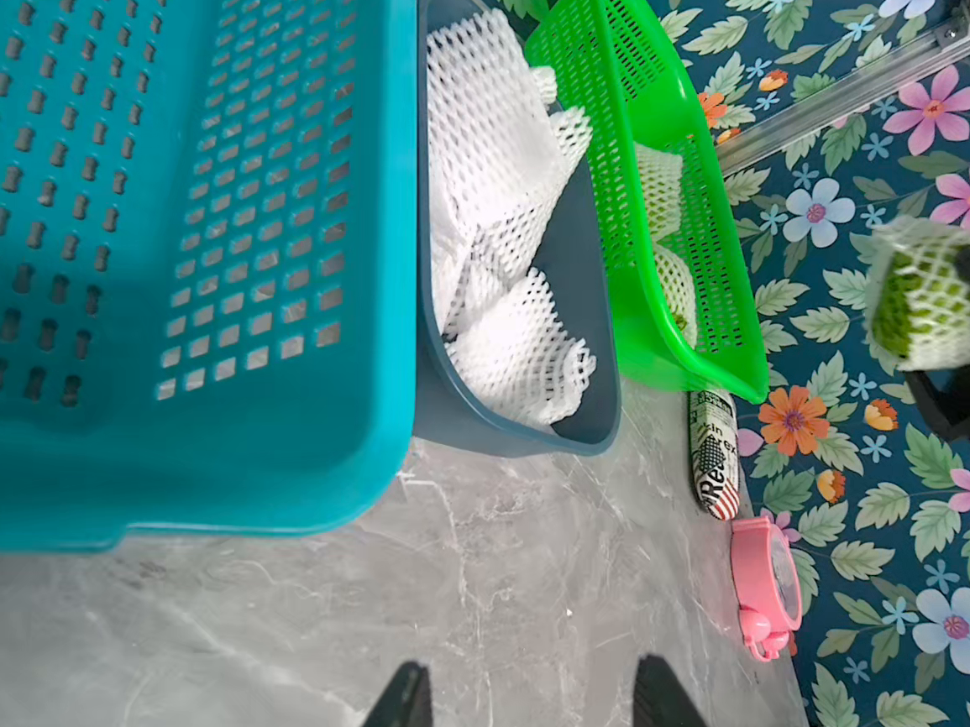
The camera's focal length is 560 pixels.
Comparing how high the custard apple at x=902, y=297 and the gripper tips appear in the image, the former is higher.
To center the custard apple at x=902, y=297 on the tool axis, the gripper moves 22.5 centimeters right and 3.4 centimeters down.
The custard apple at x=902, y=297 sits 35.4 centimeters from the gripper's fingertips.
